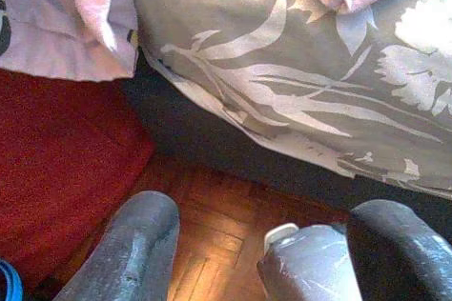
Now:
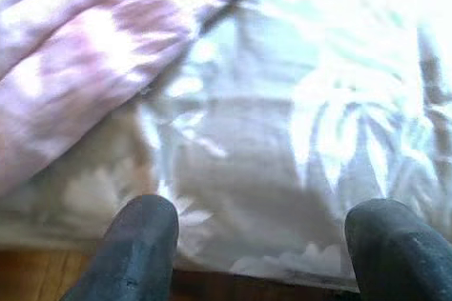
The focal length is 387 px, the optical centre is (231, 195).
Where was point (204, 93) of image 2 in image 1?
out of view
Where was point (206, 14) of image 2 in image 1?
out of view
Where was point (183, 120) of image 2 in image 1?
out of view
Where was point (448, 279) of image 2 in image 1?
on the gripper
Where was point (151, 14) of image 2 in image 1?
out of view
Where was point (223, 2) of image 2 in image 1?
out of view
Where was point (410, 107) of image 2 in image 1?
out of view
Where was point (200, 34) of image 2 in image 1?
out of view
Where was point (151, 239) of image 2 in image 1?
on the gripper
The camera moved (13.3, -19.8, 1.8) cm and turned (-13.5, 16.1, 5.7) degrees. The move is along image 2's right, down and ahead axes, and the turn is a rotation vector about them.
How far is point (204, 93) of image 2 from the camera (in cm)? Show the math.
Match in image 1: out of view, so can't triangulate
Depth: about 24.8 cm
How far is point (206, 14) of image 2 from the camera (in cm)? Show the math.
Match in image 1: out of view, so can't triangulate
Depth: about 23.6 cm
